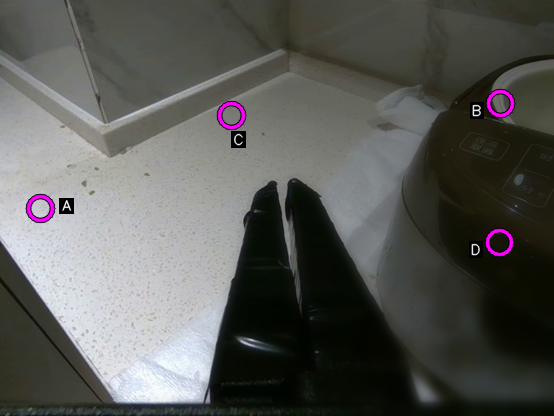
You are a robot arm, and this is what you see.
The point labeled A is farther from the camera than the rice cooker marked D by 27.7cm.
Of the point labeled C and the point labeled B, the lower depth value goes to the point labeled B.
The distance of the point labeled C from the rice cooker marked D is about 51.8cm.
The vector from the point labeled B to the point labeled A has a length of 52.2cm.
